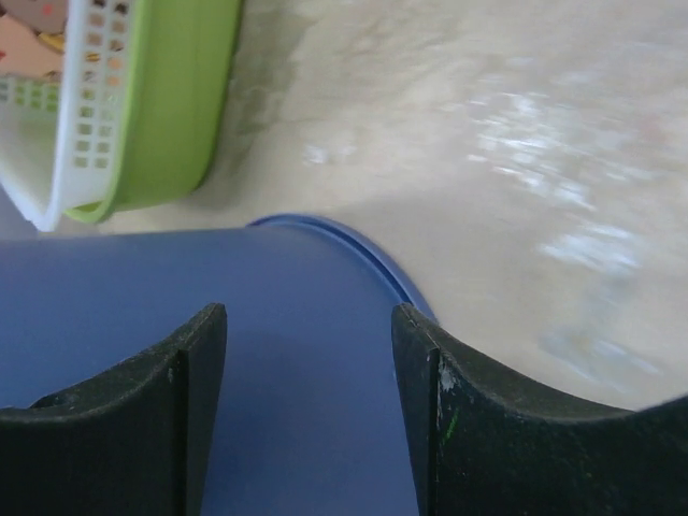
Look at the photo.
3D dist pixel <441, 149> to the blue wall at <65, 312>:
6.7 inches
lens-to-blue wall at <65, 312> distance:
5.9 inches
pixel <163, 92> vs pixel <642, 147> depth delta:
4.3 inches
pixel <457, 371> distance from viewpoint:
3.6 inches
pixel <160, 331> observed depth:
6.2 inches
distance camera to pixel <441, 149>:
8.6 inches
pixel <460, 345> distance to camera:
4.3 inches
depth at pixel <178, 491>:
3.6 inches
